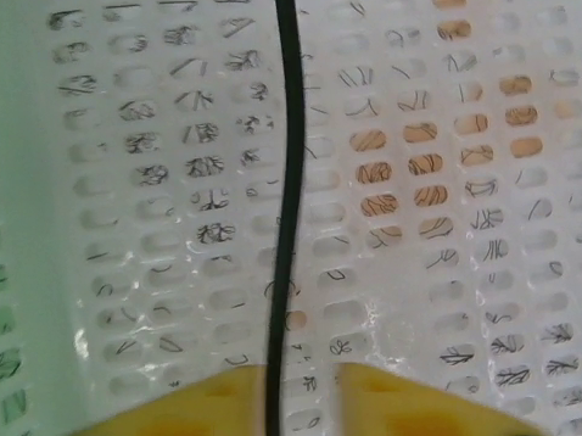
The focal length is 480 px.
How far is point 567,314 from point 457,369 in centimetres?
3.8

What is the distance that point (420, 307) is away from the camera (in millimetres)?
139

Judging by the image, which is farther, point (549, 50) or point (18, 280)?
point (549, 50)

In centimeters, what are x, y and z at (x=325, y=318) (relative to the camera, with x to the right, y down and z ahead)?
(1.0, 2.9, 13.8)

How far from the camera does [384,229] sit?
0.139 m

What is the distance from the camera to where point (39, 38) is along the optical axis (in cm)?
12.9

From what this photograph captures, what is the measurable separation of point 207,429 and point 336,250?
74 millimetres

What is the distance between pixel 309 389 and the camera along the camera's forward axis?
5.41 inches

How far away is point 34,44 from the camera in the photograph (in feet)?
0.421

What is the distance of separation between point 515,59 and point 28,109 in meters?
0.140

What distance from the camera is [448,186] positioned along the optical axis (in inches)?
5.50

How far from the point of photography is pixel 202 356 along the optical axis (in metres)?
0.135

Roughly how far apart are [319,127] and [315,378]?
0.072 m

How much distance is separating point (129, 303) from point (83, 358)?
1.9cm

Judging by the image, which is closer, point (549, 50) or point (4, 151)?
point (4, 151)

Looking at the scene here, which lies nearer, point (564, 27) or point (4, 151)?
point (4, 151)

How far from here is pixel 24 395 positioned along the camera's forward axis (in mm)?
117

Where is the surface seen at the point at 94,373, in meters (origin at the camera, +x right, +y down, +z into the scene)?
(-0.054, 0.043, 0.131)

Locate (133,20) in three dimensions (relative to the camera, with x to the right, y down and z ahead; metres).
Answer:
(-0.044, -0.056, 0.132)

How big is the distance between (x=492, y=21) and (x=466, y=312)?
0.286 ft

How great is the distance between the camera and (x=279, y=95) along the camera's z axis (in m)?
0.136
